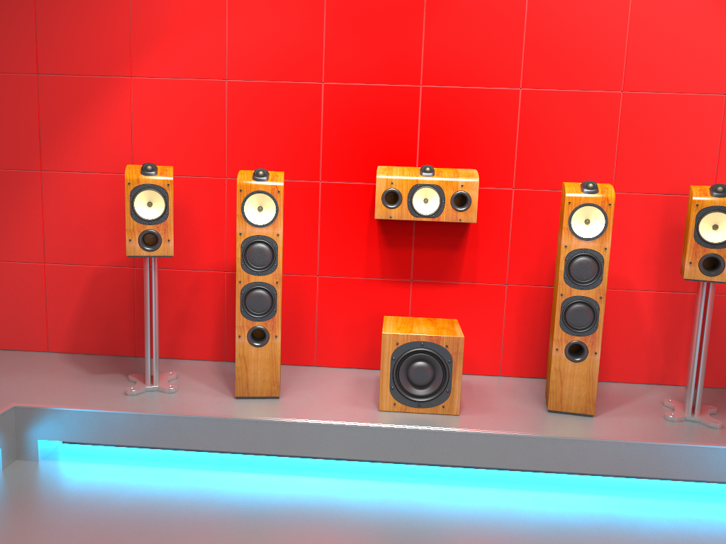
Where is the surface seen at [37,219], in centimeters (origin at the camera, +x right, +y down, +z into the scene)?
(-176, -28, 340)

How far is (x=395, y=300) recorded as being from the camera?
11.0ft

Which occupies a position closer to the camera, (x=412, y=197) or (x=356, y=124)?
(x=412, y=197)

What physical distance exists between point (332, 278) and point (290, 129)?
0.81m

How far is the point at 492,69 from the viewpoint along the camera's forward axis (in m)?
3.15

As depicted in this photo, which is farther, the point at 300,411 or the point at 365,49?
the point at 365,49

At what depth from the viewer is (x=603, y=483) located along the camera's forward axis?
2.74 meters

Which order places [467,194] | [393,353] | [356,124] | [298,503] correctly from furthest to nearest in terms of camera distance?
[356,124], [467,194], [393,353], [298,503]

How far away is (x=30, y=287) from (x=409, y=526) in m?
2.45

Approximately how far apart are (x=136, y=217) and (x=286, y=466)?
129 centimetres

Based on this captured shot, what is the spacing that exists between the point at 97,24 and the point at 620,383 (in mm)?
3308

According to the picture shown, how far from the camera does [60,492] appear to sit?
2.49 m

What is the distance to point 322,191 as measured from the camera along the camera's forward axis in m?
3.29

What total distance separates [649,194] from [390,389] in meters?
1.67

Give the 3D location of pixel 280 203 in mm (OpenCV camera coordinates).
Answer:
(-364, -302, 2774)

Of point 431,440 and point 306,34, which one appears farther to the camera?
point 306,34

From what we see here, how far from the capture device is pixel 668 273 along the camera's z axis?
3243 millimetres

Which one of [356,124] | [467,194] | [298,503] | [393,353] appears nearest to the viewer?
[298,503]

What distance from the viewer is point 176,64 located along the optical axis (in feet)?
10.6

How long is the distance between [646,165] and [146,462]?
110 inches

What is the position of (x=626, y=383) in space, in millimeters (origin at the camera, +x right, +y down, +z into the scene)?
(1397, 592, 3335)

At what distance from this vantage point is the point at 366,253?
131 inches

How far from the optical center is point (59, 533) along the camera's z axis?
7.24ft
